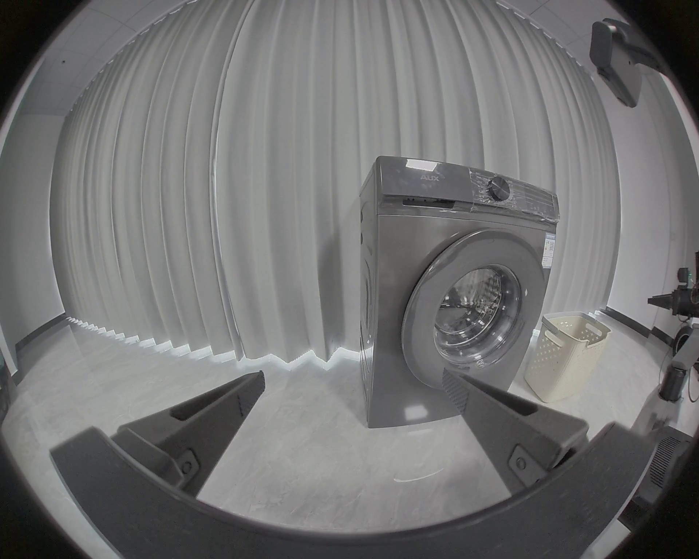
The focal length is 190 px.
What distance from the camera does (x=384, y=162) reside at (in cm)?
34.4

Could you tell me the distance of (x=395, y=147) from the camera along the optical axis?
0.720 meters

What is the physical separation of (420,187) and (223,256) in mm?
829

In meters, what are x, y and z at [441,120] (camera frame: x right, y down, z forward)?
(0.434, -0.745, 0.664)

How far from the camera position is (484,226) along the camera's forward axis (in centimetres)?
38.0

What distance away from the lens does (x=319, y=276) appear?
0.799 metres

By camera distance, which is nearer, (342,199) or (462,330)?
(462,330)

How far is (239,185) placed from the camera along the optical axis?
0.707 meters

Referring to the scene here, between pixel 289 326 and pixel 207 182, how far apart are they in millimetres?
794

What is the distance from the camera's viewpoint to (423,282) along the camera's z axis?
39.2 cm

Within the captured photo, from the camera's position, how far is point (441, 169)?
0.346m

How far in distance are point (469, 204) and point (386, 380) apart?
50.4cm

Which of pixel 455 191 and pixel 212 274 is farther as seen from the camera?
pixel 212 274

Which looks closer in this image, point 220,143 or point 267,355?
point 220,143

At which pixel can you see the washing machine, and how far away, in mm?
[397, 306], 431 mm

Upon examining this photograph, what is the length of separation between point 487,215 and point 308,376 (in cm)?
95.8

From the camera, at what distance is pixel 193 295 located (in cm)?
85.2

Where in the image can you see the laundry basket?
[565, 357]

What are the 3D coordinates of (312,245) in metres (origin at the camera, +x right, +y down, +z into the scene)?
(-0.146, -0.136, 0.759)
